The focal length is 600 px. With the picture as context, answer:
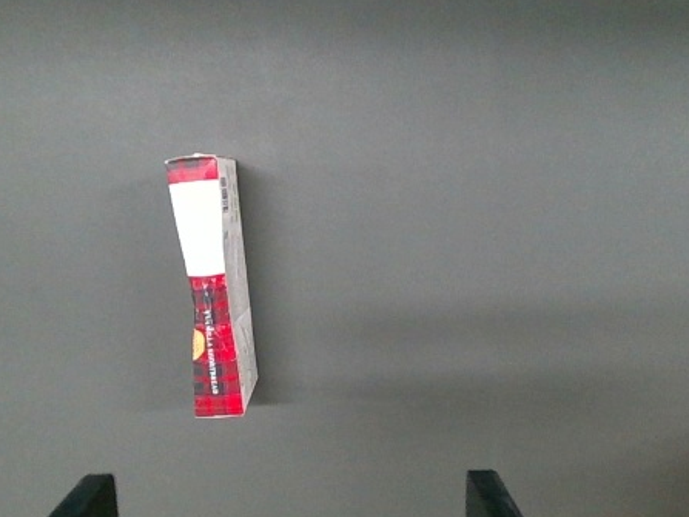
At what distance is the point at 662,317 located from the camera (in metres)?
0.543

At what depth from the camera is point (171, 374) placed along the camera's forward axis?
543mm

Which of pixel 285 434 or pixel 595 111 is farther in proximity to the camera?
pixel 285 434

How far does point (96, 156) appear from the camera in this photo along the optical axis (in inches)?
20.08

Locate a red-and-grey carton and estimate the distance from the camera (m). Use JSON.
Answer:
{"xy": [213, 284], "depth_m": 0.467}

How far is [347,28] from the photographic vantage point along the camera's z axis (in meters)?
0.499

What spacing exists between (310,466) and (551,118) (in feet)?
1.248

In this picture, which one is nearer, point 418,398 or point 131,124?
point 131,124

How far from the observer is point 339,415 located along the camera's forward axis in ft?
1.812

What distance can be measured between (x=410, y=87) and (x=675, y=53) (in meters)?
0.221

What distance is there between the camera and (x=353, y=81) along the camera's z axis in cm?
50.6

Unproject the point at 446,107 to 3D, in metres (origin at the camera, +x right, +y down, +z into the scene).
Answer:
(0.085, -0.126, 0.510)

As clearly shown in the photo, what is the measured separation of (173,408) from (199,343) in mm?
103

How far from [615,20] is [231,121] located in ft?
1.073

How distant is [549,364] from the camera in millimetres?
549

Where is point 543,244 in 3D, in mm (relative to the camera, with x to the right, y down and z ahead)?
(174, -12, 530)

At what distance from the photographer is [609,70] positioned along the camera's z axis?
50.8cm

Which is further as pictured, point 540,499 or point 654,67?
point 540,499
